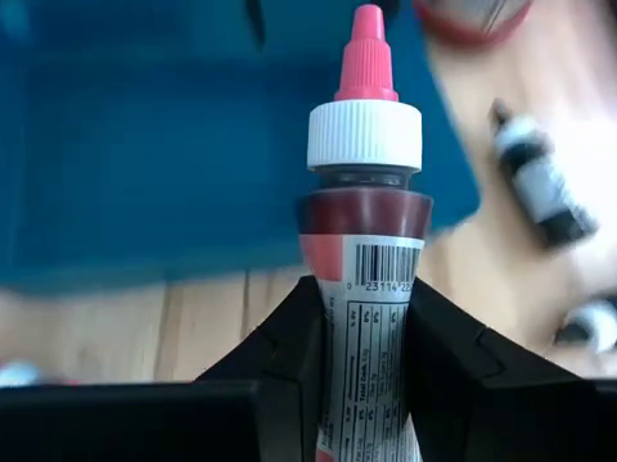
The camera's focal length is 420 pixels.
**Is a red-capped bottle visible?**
Yep

